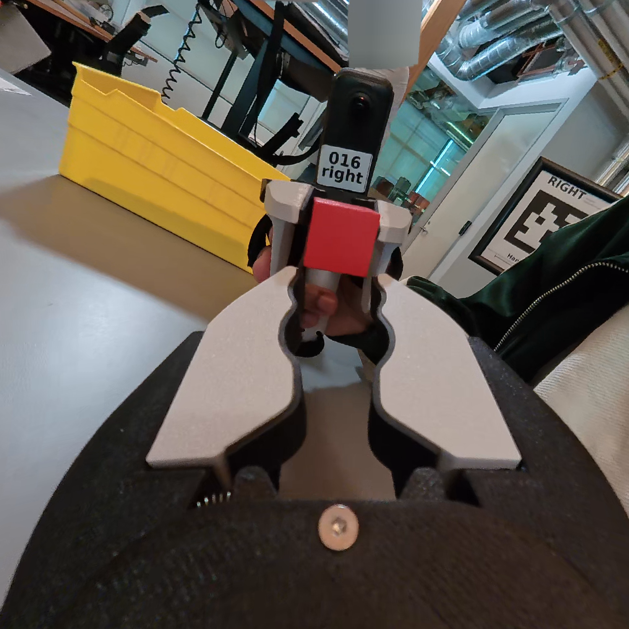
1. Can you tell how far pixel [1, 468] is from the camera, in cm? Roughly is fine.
14 cm.
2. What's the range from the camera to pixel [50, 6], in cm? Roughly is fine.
236 cm.
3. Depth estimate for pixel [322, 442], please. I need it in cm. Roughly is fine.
24 cm.
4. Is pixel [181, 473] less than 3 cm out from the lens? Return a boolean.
False
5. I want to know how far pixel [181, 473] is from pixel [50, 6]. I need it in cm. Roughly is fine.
358 cm.
